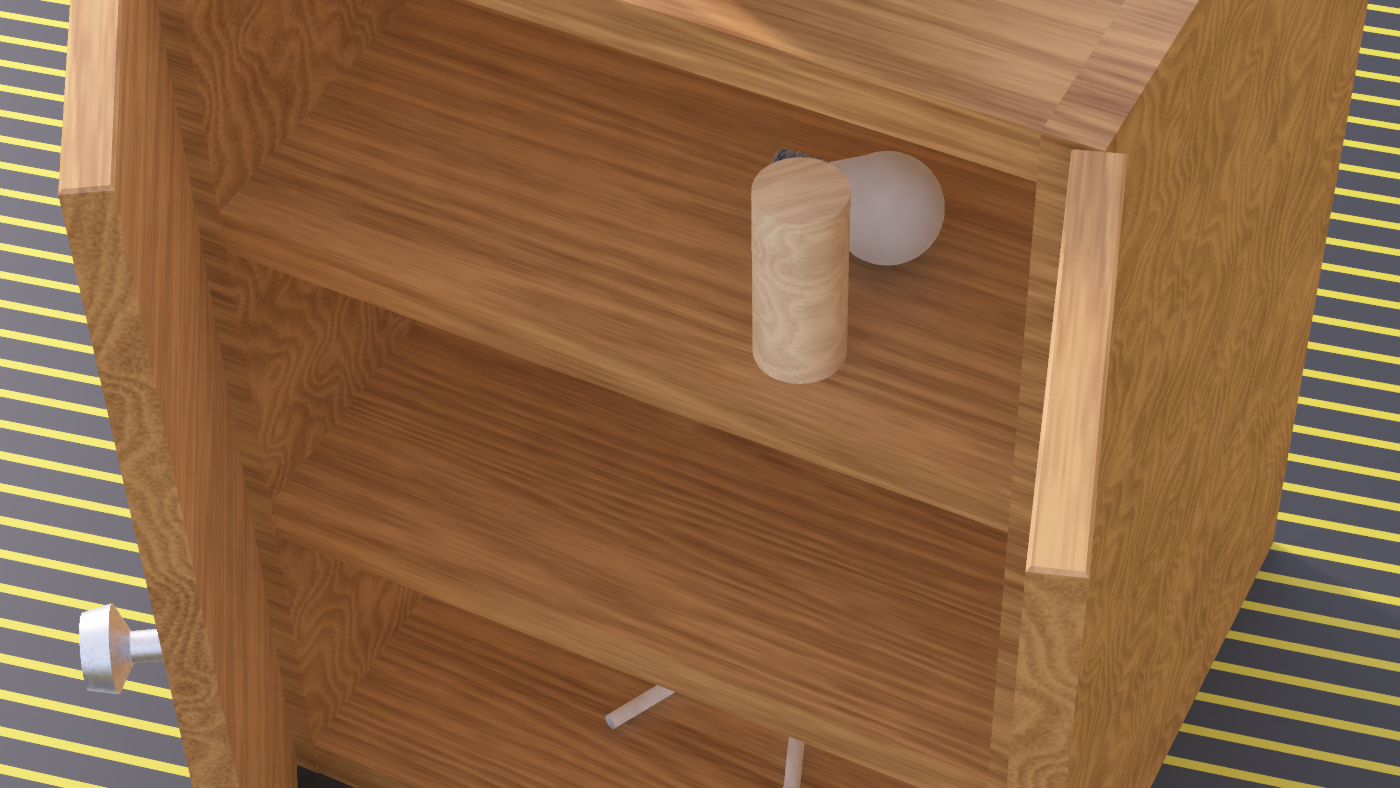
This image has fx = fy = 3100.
1. The cylinder near (800, 269) is less than 47 inches from camera, true? Yes or no?
yes
2. At what distance from the camera does the bulb near (888, 205) appear?
36.2 inches
3. how far away is pixel (275, 187) from the camera in this shot
38.3 inches
4. Who's farther from the camera here, pixel (1311, 365) or pixel (1127, 695)?
pixel (1311, 365)
5. At what distance from the camera does pixel (1281, 384) appear?
44.8 inches
6. From where this photo was taken, how far away is pixel (359, 725)?
46.0 inches
